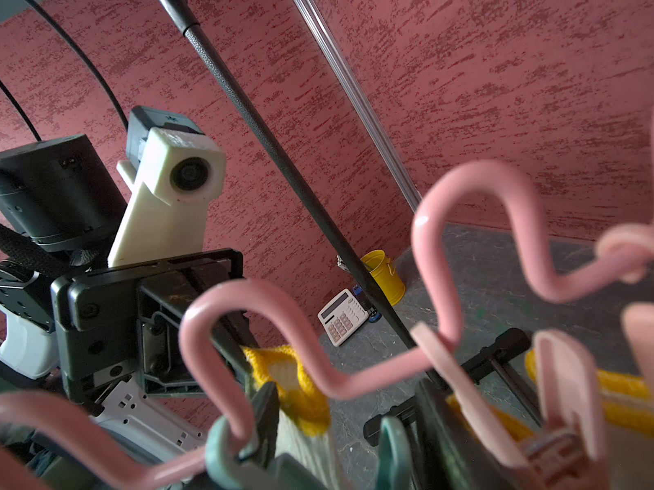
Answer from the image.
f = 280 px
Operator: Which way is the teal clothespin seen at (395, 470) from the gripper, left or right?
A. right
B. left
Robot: A
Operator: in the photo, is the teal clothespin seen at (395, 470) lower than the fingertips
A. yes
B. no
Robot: A
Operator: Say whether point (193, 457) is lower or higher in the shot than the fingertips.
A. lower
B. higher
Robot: A
